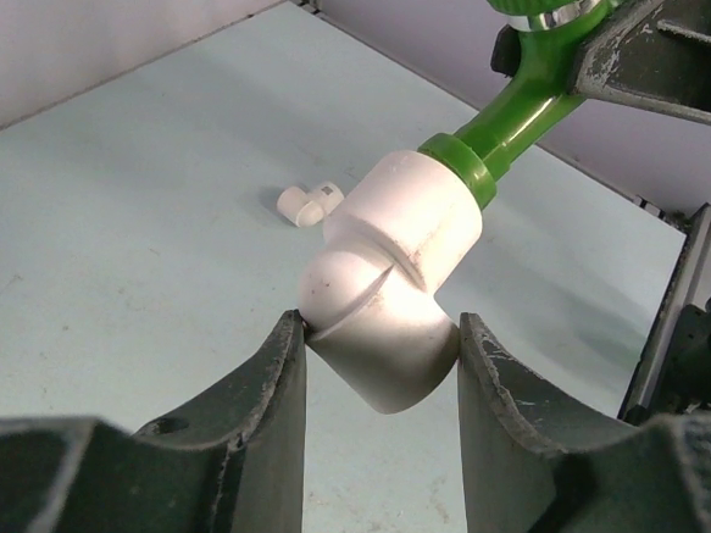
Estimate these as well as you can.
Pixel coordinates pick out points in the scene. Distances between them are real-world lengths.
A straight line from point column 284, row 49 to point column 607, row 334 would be 59 centimeters long.
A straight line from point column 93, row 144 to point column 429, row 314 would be 59 centimeters long.
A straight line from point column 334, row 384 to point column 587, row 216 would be 41 centimeters long.
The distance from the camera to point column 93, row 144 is 61 centimeters.
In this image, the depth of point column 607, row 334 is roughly 56 centimeters.
